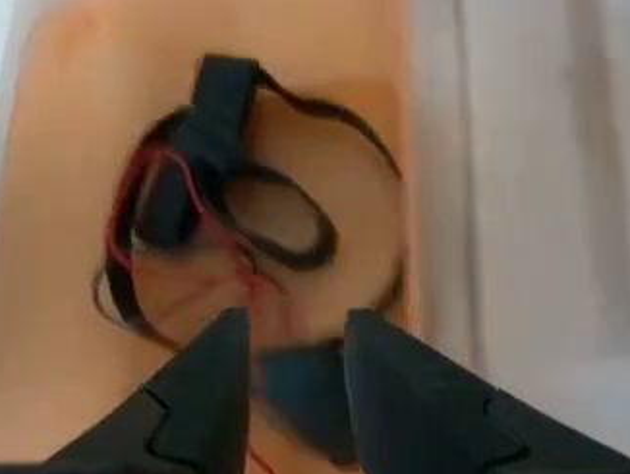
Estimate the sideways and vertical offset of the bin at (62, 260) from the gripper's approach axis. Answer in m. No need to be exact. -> left by 0.07 m / down by 0.03 m
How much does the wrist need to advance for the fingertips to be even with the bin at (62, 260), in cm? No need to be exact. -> 10 cm
